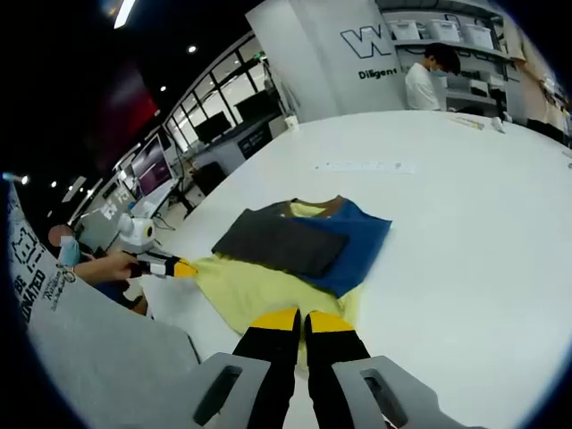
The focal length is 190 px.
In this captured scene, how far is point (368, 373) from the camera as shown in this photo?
1.87 inches

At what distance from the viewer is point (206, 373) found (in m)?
0.046

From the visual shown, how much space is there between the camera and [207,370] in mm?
47

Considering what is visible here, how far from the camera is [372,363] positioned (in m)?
0.050

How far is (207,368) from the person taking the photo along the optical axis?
0.049 metres

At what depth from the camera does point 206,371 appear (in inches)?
1.84

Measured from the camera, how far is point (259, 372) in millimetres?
51
